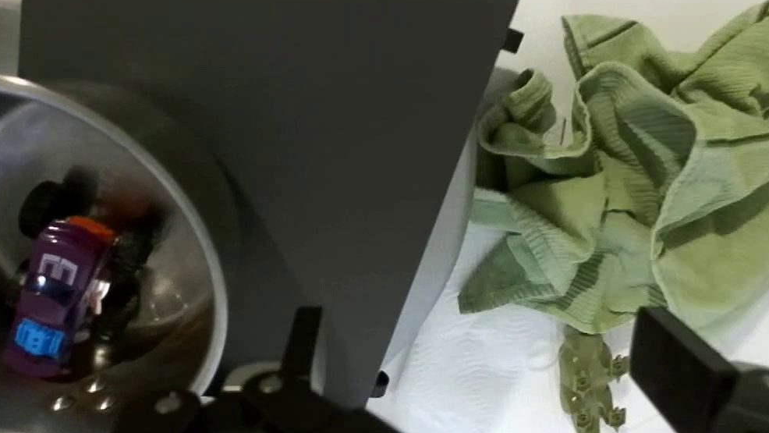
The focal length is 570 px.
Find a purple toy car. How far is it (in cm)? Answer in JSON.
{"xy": [65, 283], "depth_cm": 24.2}
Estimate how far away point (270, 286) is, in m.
0.293
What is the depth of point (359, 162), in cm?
26.6
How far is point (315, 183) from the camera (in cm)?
27.1
